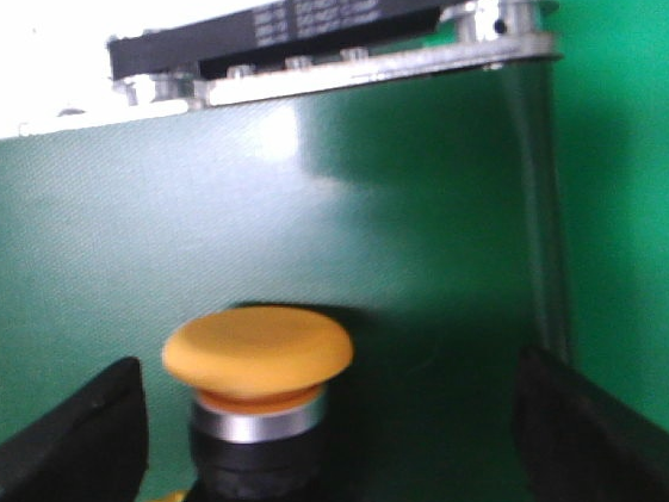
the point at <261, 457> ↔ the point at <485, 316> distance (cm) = 6.0
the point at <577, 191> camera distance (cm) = 19.9
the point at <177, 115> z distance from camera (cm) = 14.1
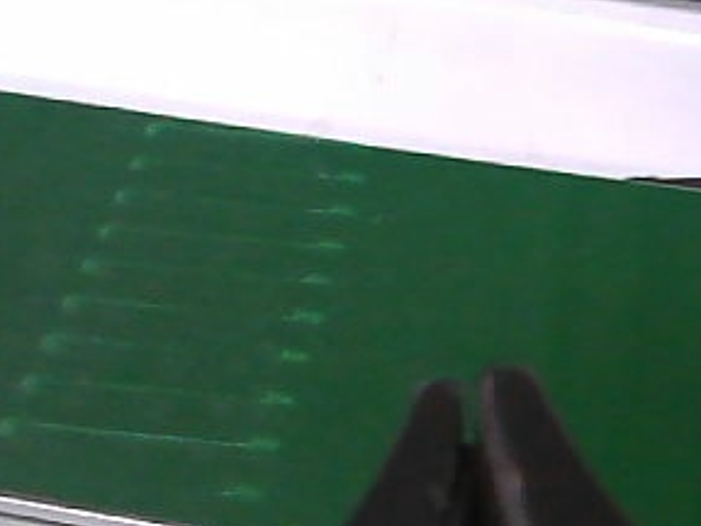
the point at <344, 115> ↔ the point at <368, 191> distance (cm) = 11.8
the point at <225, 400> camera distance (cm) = 36.0
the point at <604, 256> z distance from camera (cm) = 38.4
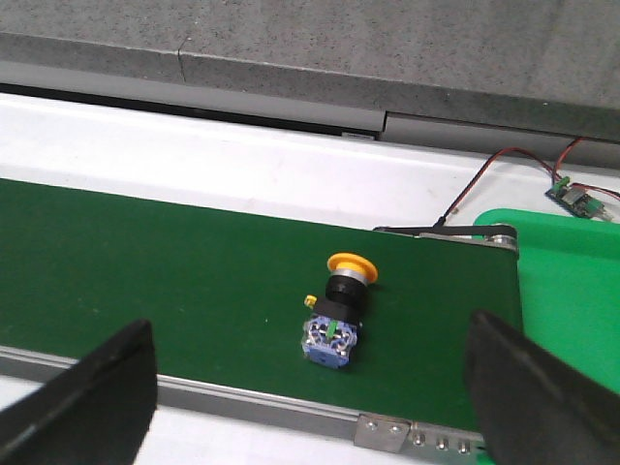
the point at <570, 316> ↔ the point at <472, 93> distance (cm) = 22.5
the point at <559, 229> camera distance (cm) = 44.7
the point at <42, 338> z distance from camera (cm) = 33.4
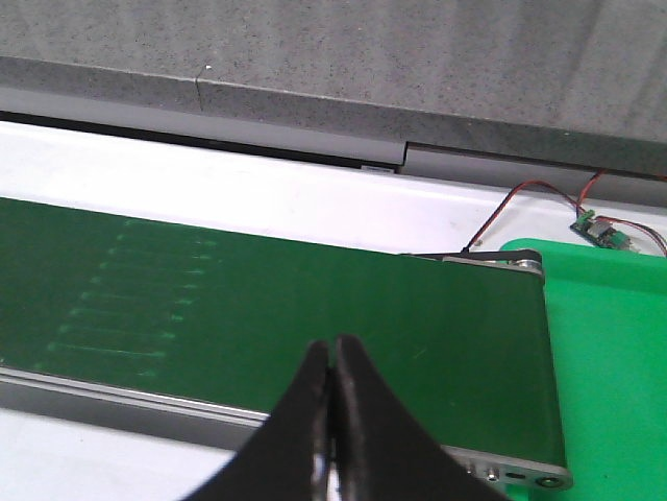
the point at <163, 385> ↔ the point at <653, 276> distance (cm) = 42.4
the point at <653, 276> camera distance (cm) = 46.5
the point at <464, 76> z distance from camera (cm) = 55.8
